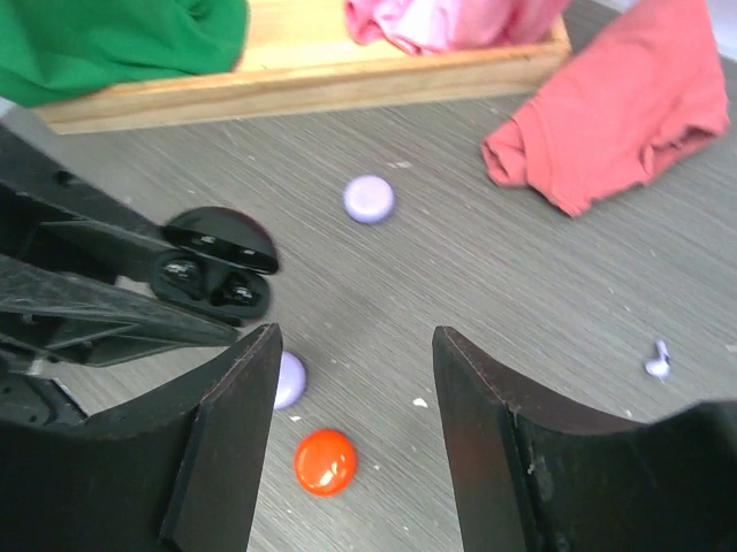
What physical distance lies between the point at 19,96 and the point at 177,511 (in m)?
0.512

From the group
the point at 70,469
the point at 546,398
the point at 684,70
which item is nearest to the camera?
the point at 70,469

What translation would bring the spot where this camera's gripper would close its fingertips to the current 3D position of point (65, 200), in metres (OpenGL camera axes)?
(-0.111, 0.048, -0.021)

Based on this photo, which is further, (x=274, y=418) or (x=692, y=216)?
(x=692, y=216)

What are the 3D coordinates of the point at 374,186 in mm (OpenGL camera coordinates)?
(12, 91, -438)

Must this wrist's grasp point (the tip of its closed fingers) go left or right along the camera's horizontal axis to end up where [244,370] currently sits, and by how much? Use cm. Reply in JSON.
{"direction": "left", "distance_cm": 2.5}

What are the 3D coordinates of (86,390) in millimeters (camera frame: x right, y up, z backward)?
(-248, -99, -404)

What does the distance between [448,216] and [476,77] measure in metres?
0.154

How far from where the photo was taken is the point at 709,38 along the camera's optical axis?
0.407m

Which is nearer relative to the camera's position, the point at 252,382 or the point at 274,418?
the point at 252,382

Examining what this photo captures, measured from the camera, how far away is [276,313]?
0.419m

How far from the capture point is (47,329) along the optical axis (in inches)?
7.25

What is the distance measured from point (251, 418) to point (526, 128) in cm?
40.7

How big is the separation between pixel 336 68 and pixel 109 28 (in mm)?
254

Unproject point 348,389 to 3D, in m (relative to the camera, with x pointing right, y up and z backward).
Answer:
(-0.012, -0.093, -0.389)

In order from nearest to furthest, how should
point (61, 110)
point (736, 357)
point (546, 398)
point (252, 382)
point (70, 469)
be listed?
point (70, 469) < point (546, 398) < point (252, 382) < point (736, 357) < point (61, 110)

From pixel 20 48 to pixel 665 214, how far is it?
608 millimetres

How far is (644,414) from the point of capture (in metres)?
0.366

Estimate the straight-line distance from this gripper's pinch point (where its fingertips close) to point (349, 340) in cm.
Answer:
25.8

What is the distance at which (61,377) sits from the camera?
409 millimetres

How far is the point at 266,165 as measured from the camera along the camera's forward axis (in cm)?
47.9

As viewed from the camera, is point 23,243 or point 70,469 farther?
point 23,243

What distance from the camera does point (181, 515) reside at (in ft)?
0.228

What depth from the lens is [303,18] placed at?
1.792 ft

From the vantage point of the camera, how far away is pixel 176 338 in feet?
0.628

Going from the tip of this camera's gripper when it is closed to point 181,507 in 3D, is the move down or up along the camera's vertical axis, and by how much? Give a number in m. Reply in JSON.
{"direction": "down", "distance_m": 0.017}

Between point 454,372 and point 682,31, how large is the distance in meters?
0.474
